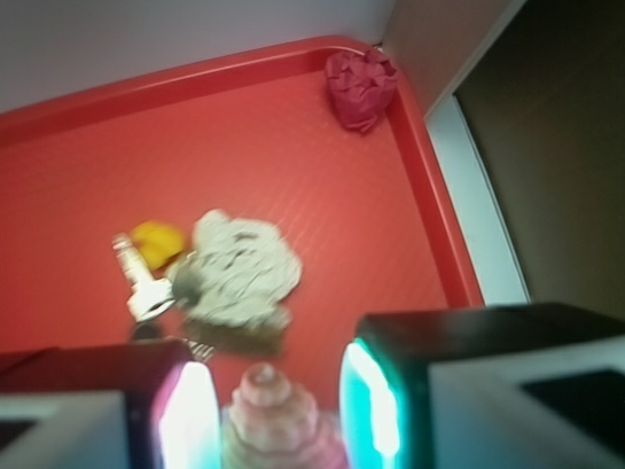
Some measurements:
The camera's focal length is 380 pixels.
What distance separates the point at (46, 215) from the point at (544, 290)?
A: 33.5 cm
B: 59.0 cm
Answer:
A
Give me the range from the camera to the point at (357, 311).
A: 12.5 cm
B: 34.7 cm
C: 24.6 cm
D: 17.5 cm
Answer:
C
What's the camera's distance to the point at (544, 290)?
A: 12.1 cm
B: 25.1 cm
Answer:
B
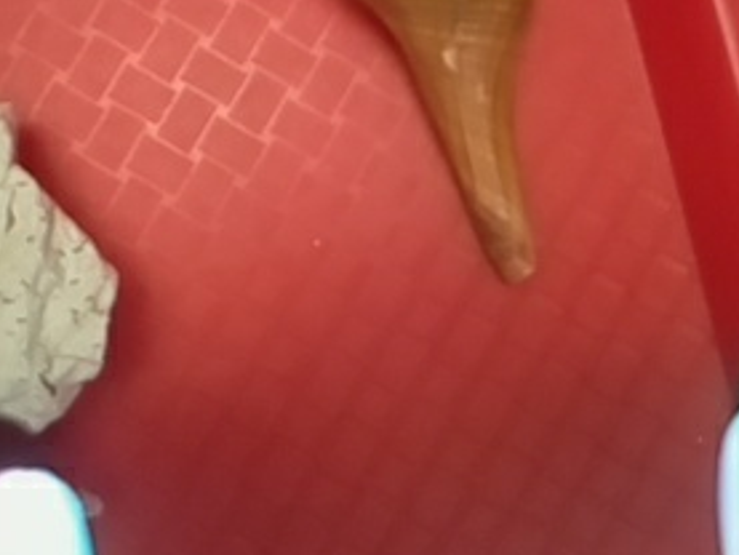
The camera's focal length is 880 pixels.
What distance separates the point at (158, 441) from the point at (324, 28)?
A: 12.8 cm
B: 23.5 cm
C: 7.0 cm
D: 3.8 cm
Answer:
C
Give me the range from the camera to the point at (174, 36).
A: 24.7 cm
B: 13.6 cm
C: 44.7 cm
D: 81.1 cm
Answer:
B
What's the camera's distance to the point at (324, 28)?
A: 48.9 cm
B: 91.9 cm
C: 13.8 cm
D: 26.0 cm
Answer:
C
